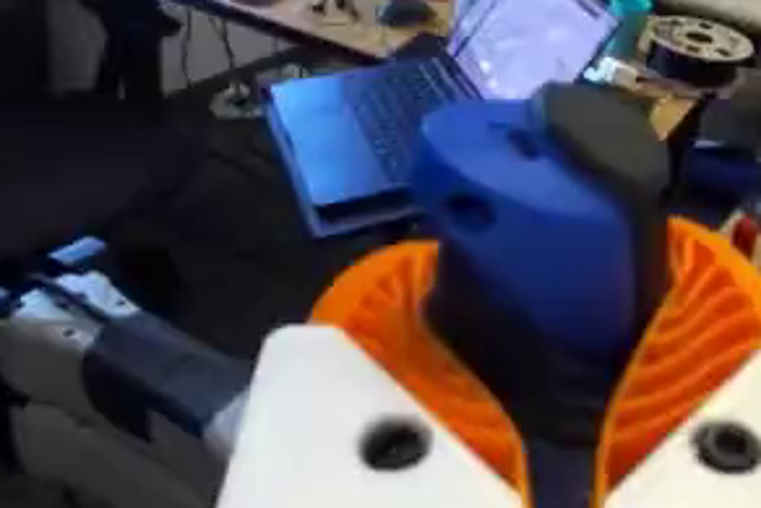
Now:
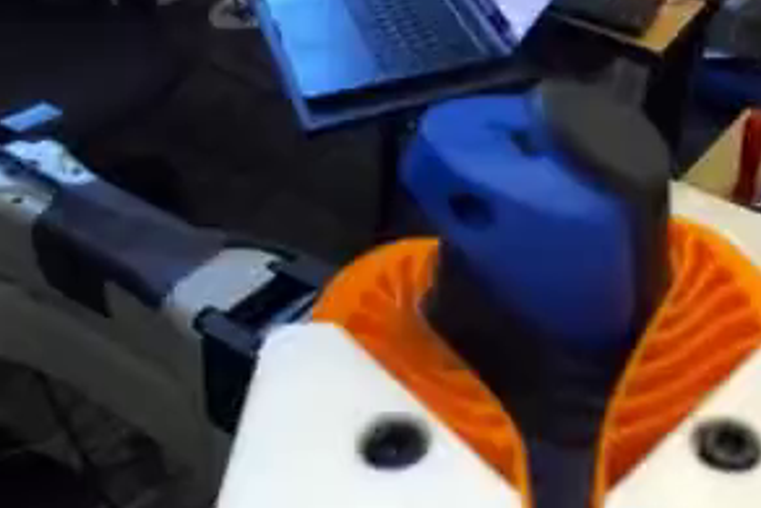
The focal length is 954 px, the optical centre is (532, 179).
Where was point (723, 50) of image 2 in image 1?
[713, 139]
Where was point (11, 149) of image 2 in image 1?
[61, 283]
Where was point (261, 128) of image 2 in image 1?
[261, 217]
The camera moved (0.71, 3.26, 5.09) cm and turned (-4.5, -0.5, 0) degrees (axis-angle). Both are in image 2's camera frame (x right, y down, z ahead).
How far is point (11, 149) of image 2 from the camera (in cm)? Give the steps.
In image 1: (61, 283)
Lens distortion: small
Corrected for the turn = (61, 283) rotated by (4.5, 0.5, 0) degrees = (74, 207)
Parallax in x = 74 - 11 = 63 px
Pixels from centre = 74 - 532 = -458 px
Depth = (focal length * move right - pixels from centre * move ahead) / parallax = (954 * 0.71 - (-458) * 5.09) / 63 = (677.34 - (-2331.22)) / 63 = 3008.56 / 63 = 47.8 cm
